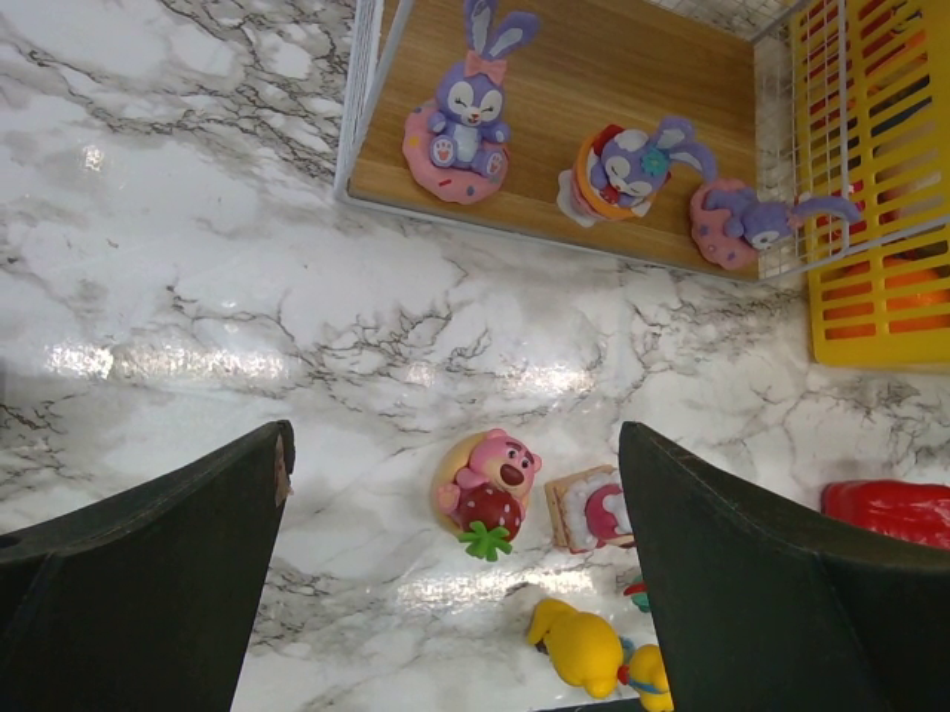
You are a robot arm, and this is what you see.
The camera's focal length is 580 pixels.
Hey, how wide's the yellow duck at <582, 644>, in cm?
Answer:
Roughly 3.4 centimetres.
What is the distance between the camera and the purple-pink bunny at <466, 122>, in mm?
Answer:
Roughly 306 millimetres.
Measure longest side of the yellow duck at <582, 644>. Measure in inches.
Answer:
Roughly 2.1 inches.
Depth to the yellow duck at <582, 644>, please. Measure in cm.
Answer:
Roughly 29.4 centimetres.
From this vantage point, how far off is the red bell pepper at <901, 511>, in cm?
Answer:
Roughly 38.1 centimetres.
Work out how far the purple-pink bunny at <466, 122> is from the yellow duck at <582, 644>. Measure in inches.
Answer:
Roughly 10.9 inches.
